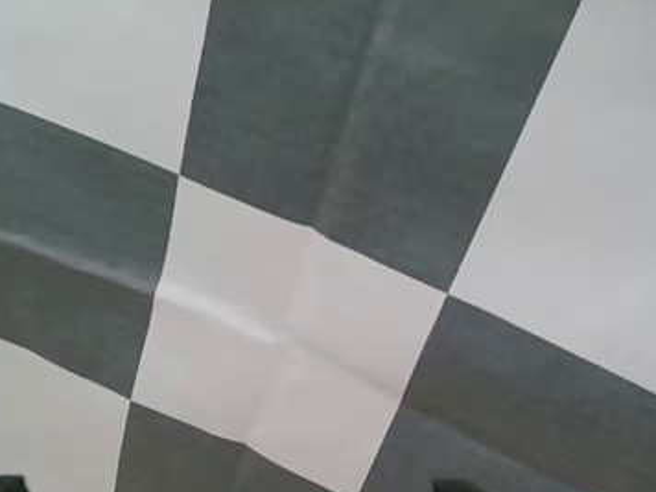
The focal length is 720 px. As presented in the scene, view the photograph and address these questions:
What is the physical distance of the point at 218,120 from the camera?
36.8 centimetres

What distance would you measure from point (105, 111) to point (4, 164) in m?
0.077

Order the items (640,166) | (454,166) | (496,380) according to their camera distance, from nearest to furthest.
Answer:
(640,166), (454,166), (496,380)

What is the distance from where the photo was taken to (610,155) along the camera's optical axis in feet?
1.037

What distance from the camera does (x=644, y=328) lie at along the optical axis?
1.086 ft

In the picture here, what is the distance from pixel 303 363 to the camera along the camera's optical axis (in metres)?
0.409

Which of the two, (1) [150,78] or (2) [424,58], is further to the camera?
(1) [150,78]

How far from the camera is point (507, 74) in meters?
0.320

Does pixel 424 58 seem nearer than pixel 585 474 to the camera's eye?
Yes

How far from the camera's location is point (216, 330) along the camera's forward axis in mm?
418

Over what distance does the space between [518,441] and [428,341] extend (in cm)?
7.3

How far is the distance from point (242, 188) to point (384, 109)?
3.43 inches

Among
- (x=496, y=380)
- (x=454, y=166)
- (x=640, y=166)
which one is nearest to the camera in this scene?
(x=640, y=166)

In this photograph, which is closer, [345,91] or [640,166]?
[640,166]

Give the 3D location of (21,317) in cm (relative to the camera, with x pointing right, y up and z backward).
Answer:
(-19.6, -4.6, -44.9)

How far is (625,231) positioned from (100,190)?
0.899 ft

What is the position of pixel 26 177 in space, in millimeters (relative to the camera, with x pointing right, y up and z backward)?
(-173, 39, -410)

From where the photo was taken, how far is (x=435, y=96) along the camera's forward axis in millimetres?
332

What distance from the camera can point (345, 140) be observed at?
352 mm

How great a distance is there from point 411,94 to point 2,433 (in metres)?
0.367

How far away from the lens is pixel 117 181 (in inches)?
15.70

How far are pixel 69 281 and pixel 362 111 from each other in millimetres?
210

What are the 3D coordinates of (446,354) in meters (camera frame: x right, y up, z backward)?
(0.062, -0.057, -0.373)
